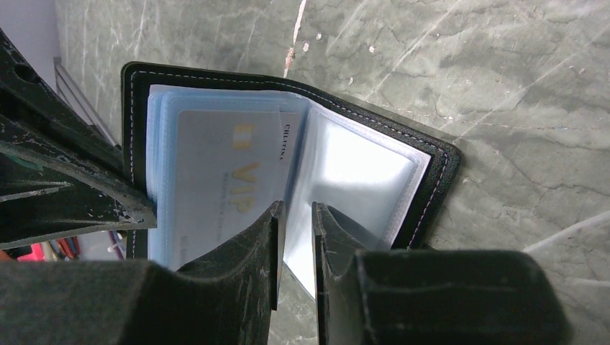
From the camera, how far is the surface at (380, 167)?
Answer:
I'd say 4.9 inches.
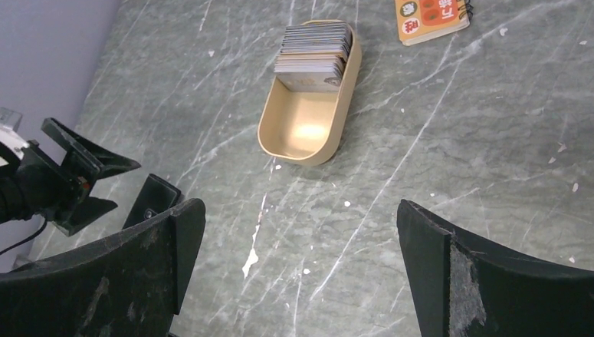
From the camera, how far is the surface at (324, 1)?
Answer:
I'd say 19.5 inches.
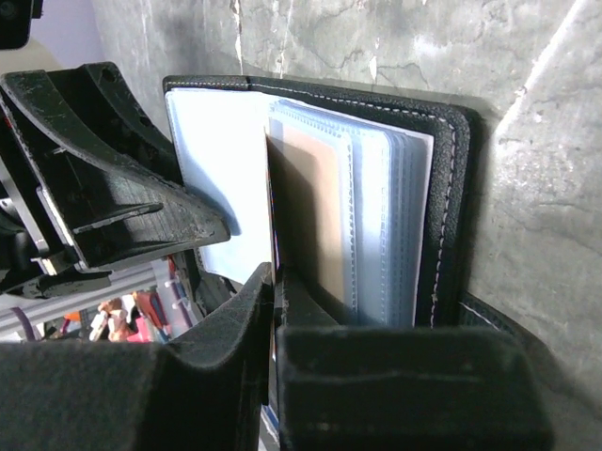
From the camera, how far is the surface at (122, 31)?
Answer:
I'd say 15.5 inches.
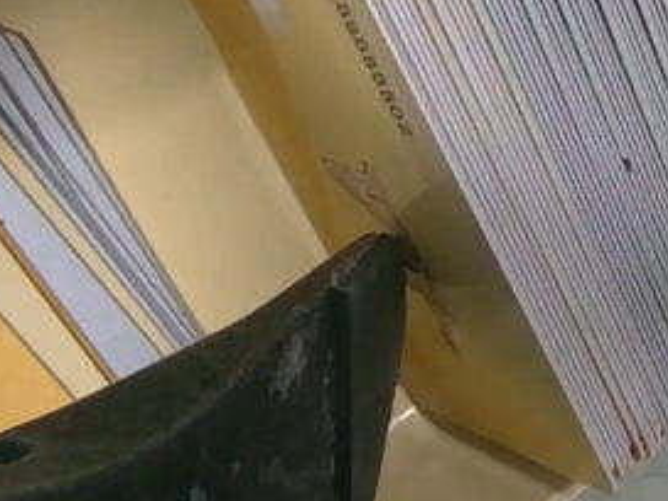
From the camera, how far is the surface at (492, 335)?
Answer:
I'd say 5.8 inches.
